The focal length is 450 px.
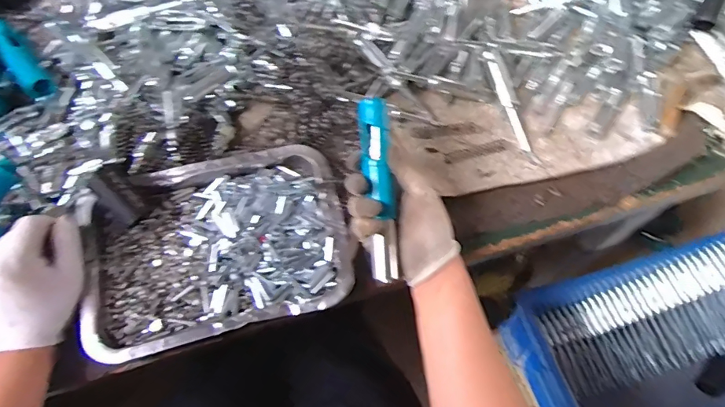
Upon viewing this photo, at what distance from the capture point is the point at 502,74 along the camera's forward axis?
55.3 cm

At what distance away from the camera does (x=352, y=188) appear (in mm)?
429

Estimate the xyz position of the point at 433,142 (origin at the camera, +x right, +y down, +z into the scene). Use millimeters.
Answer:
(86, -74, 542)

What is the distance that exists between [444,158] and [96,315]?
15.86 inches

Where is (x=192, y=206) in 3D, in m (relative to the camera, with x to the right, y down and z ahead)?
(-0.184, 0.003, 0.483)

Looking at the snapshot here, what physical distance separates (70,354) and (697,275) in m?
0.85

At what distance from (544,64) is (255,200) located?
1.323 ft

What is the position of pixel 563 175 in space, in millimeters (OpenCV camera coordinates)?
(231, -32, 514)

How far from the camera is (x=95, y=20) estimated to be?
1.823 ft

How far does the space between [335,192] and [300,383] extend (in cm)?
32.6

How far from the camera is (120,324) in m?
0.43

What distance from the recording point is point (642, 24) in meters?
0.60

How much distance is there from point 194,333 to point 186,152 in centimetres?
19.5

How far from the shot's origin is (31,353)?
403 millimetres

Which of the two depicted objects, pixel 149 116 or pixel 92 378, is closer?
pixel 92 378

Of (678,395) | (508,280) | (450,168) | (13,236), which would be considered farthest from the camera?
(508,280)

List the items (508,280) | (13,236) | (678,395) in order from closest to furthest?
(13,236) < (678,395) < (508,280)

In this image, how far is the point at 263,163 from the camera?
493 mm

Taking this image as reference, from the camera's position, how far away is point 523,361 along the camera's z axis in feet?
2.33

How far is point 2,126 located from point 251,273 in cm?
37.5

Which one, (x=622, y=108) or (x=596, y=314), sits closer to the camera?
(x=622, y=108)

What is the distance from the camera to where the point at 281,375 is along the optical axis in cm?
66.5
